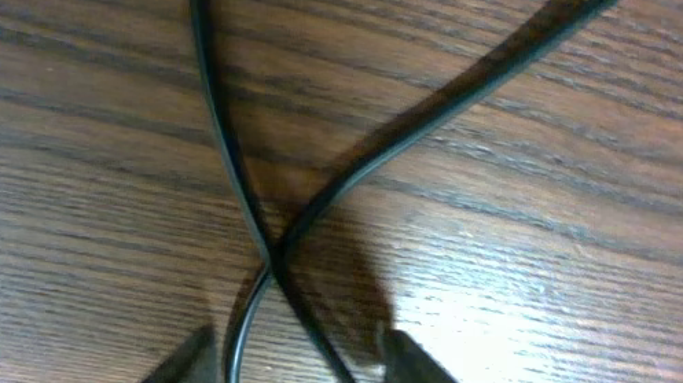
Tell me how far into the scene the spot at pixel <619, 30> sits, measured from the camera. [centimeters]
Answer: 8.8
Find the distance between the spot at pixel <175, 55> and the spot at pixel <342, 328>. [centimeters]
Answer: 6.6
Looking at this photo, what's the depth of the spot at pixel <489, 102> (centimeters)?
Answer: 8.9
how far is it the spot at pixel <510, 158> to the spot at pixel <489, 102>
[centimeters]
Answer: 1.2
